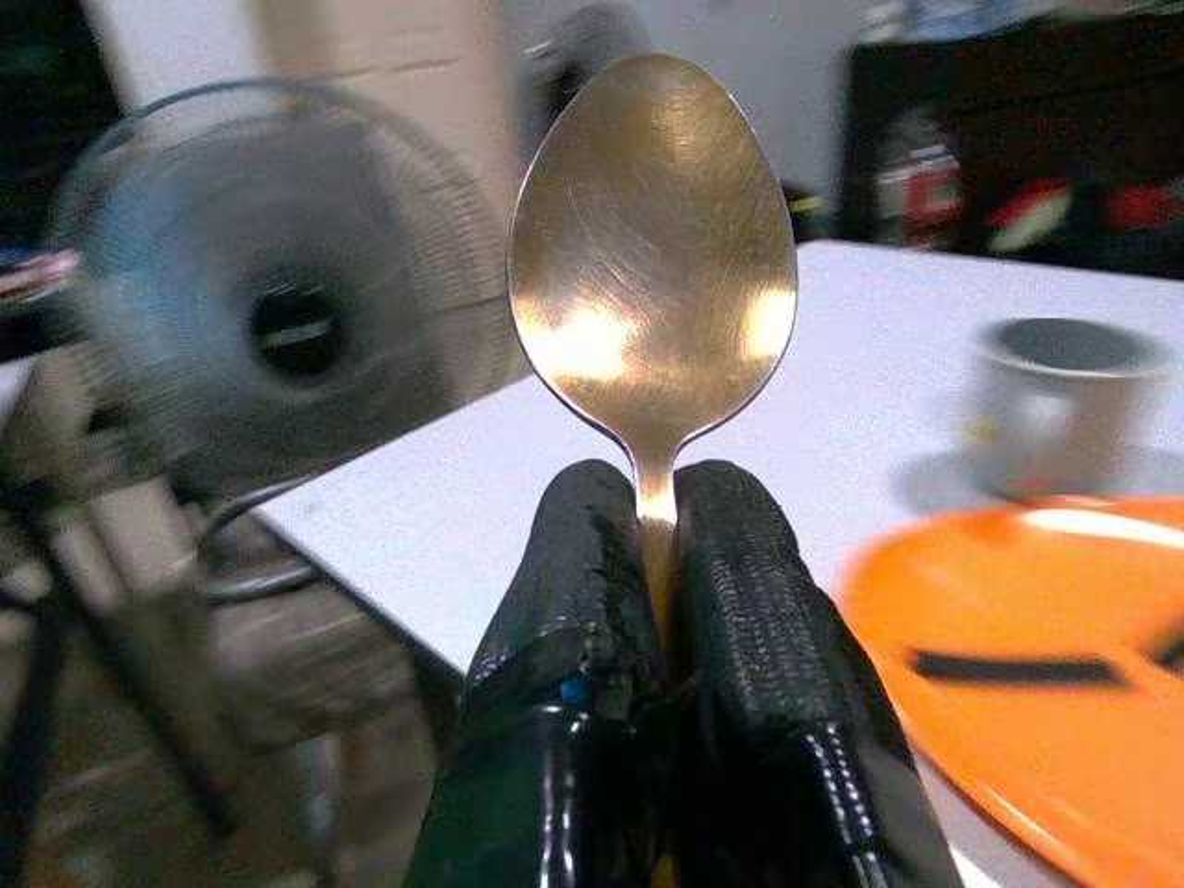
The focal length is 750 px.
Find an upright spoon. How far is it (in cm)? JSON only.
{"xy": [652, 259], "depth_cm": 11.3}
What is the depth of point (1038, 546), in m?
0.325
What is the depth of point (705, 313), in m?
0.113
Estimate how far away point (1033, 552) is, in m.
0.322
